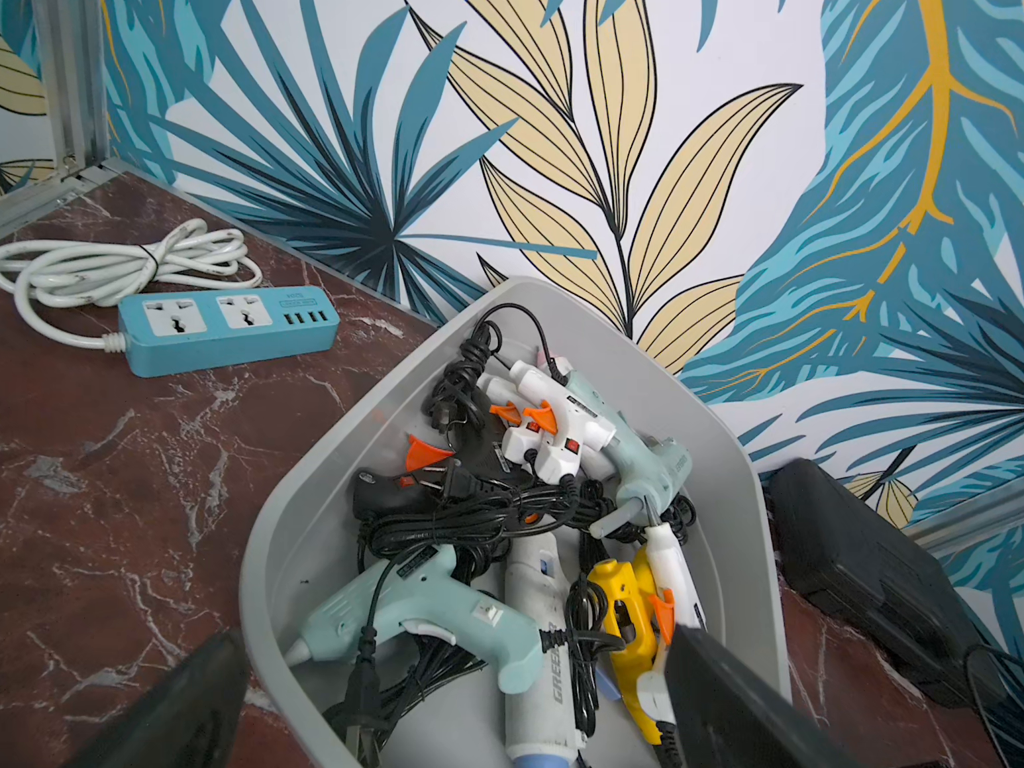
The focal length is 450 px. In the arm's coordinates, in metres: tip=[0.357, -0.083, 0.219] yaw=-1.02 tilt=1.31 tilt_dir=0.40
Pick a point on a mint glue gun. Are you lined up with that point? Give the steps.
Mint glue gun: pixel (432, 605)
Where the gripper would land if lowered vertically: (308, 747)
Offset right in the image ≈ 0.063 m
Offset up in the image ≈ 0.070 m
Image right, in the arm's axes = (cos(yaw), sin(yaw)) = (cos(-1.02), sin(-1.02)) = (0.523, -0.852)
Image up, in the arm's axes = (-sin(yaw), cos(yaw)) = (0.852, 0.523)
Move = offset right · image right + offset up · image up = 0.063 · (0.523, -0.852) + 0.070 · (0.852, 0.523) = (0.093, -0.017) m
New position = tip + move = (0.357, -0.083) + (0.093, -0.017) = (0.450, -0.100) m
Length of the move = √(0.093² + (-0.017)²) = 0.095 m
Lined up (within 0.02 m)? 0.095 ≥ 0.02, so no
